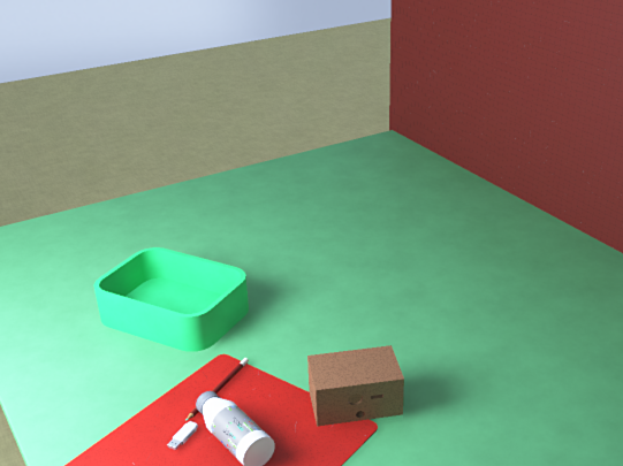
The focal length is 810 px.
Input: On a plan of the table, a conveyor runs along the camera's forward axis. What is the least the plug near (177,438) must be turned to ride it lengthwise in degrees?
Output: 29
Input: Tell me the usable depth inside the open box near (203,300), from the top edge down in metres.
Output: 0.053
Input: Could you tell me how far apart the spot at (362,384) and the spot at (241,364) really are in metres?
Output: 0.206
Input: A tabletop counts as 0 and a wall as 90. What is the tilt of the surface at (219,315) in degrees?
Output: 90
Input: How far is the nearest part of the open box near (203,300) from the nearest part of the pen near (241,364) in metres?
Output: 0.066
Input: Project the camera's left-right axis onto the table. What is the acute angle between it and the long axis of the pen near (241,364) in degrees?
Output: 61
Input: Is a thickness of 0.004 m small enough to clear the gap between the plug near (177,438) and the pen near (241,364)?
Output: yes
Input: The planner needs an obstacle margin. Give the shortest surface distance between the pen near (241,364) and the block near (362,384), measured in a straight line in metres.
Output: 0.107
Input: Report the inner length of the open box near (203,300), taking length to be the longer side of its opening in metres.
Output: 0.186
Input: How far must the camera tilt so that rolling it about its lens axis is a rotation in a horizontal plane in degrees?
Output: 62
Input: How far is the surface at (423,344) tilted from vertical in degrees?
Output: 90
